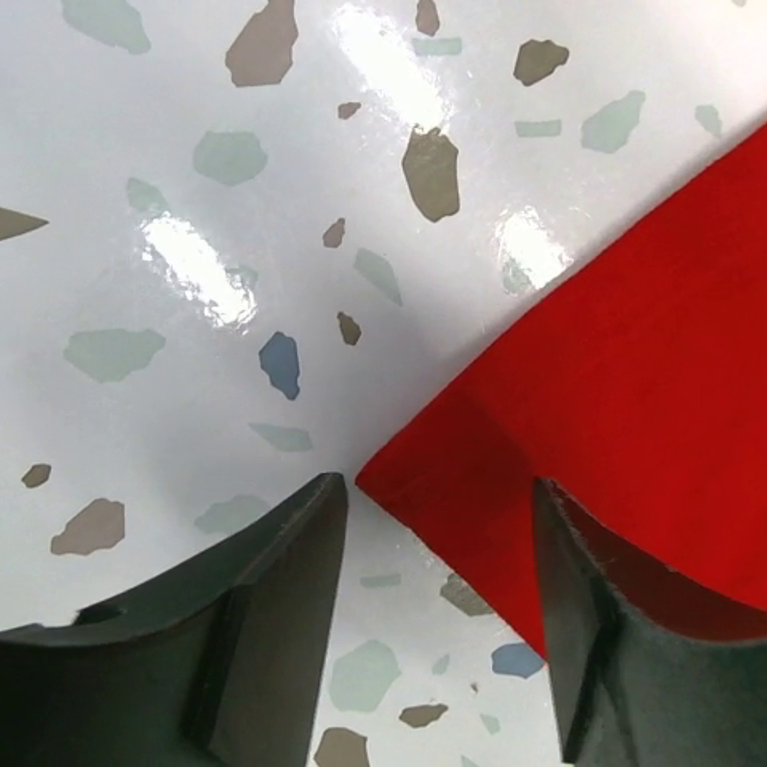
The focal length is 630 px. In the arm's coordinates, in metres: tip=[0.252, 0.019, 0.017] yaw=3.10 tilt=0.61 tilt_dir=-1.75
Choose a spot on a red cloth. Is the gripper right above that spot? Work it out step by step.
Red cloth: pixel (742, 384)
Where the gripper would land: (433, 477)
Offset right in the image ≈ 0.079 m
Offset up in the image ≈ 0.023 m
Image right, in the arm's axes = (cos(yaw), sin(yaw)) = (cos(3.10), sin(3.10)) = (-0.999, 0.042)
Image up, in the arm's axes = (-sin(yaw), cos(yaw)) = (-0.042, -0.999)
Move = offset right * image right + offset up * image up = 0.079 * (-0.999, 0.042) + 0.023 * (-0.042, -0.999) = (-0.080, -0.020) m
Goal = tip + move = (0.252, 0.019) + (-0.080, -0.020) = (0.172, -0.001) m
Distance to move = sqrt((-0.080)^2 + (-0.020)^2) = 0.082 m
Lined up (within 0.02 m)? 0.082 >= 0.02, so no
